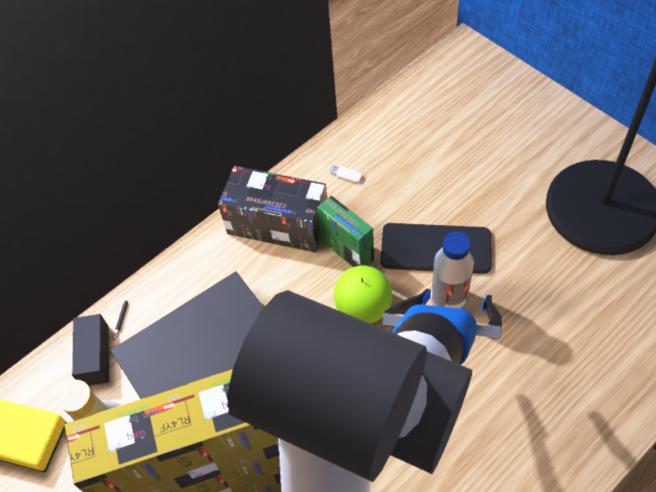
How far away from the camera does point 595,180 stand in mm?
1086

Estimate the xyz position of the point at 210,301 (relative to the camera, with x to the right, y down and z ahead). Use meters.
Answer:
(-0.145, 0.068, 0.988)

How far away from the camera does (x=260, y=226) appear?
1.055m

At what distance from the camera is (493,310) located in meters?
0.807

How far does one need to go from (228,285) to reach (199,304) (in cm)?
4.2

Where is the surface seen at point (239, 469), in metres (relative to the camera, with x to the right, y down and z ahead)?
(-0.081, 0.205, 0.742)

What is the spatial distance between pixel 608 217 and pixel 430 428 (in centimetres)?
61.2

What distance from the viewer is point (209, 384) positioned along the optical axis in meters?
0.685

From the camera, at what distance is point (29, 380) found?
1.003 m

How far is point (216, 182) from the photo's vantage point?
1.703 meters

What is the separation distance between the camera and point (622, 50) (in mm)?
1068

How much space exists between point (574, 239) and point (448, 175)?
7.66 inches

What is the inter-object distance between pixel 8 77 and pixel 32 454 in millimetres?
561

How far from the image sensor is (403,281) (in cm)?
104.3

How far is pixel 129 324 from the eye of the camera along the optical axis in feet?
3.396

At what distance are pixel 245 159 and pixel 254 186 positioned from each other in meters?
0.690

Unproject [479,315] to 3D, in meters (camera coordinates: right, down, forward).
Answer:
(0.189, 0.087, 1.011)
